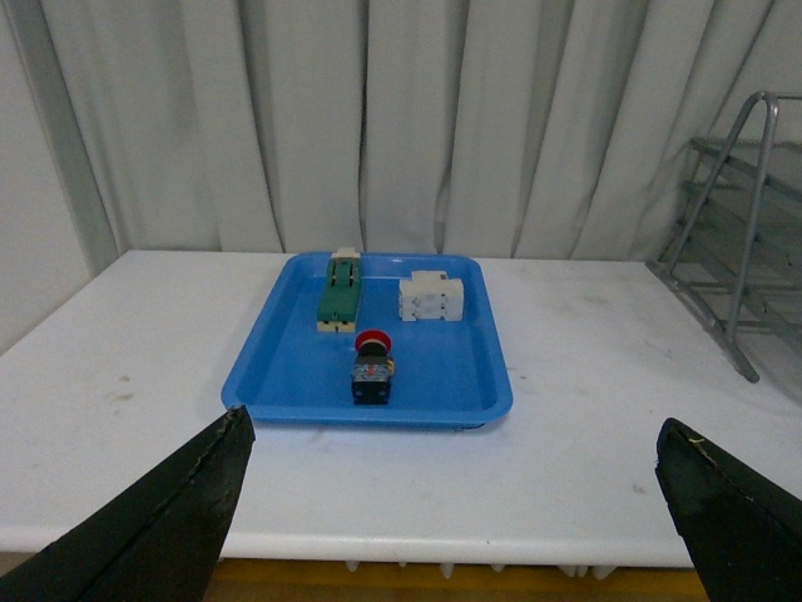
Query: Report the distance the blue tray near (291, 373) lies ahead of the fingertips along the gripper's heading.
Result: 13.6 inches
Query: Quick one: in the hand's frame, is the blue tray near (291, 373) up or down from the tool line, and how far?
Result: down by 10.0 inches
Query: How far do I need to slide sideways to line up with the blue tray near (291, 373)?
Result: left by 4.9 inches
